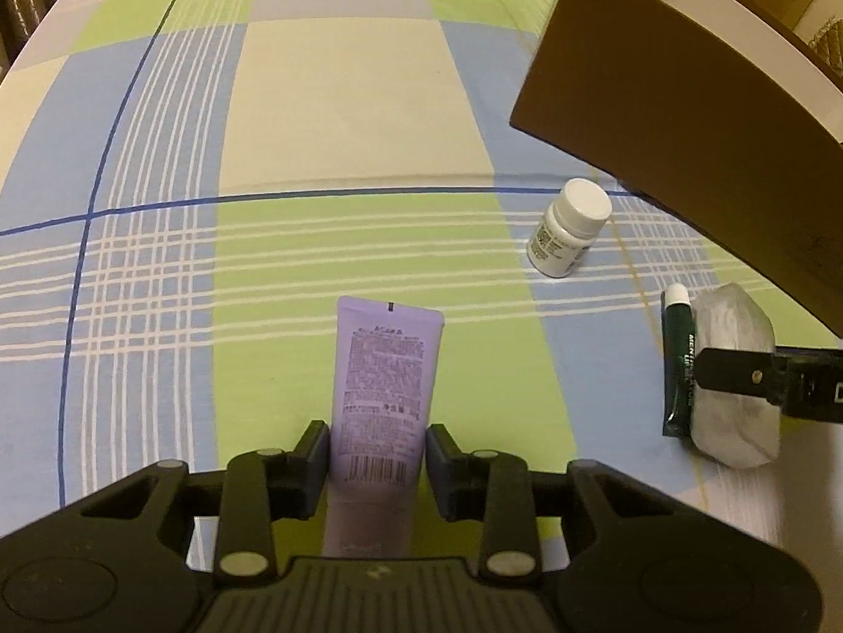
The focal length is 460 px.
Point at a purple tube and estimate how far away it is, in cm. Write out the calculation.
Position in the image: (381, 387)
Endpoints: (330, 426), (425, 431)
Size in the image = √((425 − 330)² + (431 − 426)²) = 95 px
Actual size ≈ 2.8 cm
Distance from the camera = focal length × actual size / size in the image = 460 × 2.8 / 95 = 13.6 cm
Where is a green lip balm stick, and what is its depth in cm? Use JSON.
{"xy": [679, 362], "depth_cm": 18.9}
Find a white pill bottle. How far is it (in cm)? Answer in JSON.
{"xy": [568, 227], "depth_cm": 18.4}
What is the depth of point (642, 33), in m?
0.158
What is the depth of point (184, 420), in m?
0.166
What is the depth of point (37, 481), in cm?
14.4
